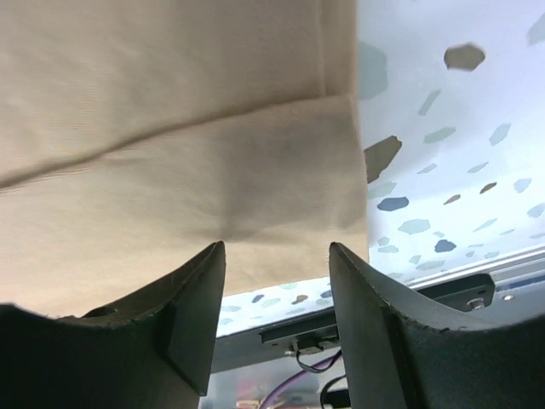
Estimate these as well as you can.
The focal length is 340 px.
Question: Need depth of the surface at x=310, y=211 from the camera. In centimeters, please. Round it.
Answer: 15

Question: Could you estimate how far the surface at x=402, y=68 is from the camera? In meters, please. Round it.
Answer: 0.10

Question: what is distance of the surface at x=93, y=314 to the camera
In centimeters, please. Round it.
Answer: 7

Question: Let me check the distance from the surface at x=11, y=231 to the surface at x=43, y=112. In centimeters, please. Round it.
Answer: 7

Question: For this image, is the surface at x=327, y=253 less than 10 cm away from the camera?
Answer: No.

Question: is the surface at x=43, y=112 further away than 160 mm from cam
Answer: No.

